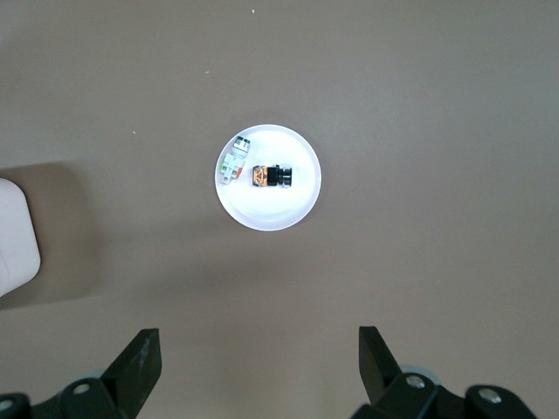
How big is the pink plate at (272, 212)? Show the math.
Real span ≈ 18.5 cm
Edges: (214, 178), (320, 178)
Apparent span = 320 - 214 = 106 px
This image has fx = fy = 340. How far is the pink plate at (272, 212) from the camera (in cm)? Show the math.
Distance from the camera = focal length · real span / apparent span = 340 · 18.5 / 106 = 59.3 cm
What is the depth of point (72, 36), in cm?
57.7
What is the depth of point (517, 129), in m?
0.584
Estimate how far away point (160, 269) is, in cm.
62.7
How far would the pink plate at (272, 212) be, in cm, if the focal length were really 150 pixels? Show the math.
Distance from the camera = focal length · real span / apparent span = 150 · 18.5 / 106 = 26.2 cm
